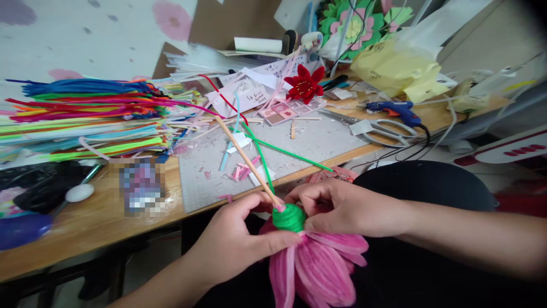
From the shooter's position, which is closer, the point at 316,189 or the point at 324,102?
the point at 316,189

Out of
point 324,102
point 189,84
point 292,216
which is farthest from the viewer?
point 189,84

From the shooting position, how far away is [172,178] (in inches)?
12.36

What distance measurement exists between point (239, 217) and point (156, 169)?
0.315 meters

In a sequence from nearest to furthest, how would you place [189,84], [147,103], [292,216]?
[292,216] < [147,103] < [189,84]

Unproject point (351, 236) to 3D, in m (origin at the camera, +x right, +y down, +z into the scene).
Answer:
(0.076, 0.109, 0.131)

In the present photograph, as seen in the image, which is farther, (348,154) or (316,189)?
(348,154)

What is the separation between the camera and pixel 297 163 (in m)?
0.292

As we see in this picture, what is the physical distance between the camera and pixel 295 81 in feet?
1.293

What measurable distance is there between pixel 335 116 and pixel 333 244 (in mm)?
367

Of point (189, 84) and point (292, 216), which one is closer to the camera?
point (292, 216)

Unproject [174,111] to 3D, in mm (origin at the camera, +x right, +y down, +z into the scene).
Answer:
(-332, -185, 448)

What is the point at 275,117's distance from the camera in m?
0.390

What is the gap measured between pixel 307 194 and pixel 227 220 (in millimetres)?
92

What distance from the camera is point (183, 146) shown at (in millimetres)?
367

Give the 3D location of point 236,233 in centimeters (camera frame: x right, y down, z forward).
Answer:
(-3.6, 10.4, 12.8)

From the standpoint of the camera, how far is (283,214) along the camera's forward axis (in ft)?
0.476

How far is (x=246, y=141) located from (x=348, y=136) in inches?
9.98

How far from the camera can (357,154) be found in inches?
11.60

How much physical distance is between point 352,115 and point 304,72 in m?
0.205

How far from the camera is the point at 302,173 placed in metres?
0.278

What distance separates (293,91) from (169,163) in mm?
446

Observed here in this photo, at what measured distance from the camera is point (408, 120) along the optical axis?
0.315 metres
